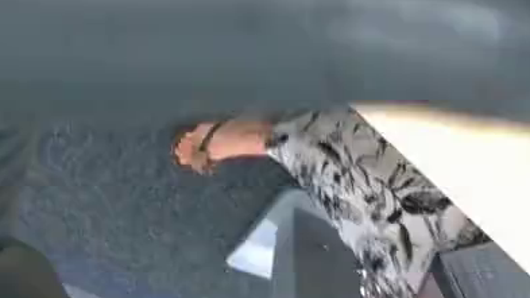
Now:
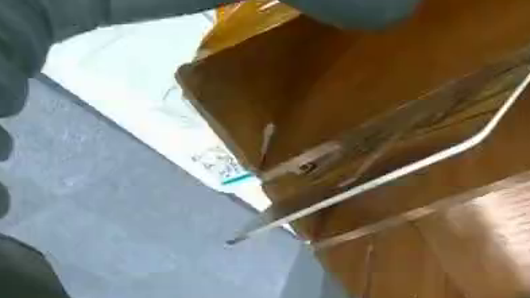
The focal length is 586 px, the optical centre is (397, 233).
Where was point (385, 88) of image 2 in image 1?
out of view
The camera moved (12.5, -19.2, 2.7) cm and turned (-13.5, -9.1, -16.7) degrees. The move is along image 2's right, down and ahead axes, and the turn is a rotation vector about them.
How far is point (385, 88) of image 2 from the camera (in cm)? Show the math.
In image 1: out of view, so can't triangulate
Depth by eye ≈ 14.2 cm
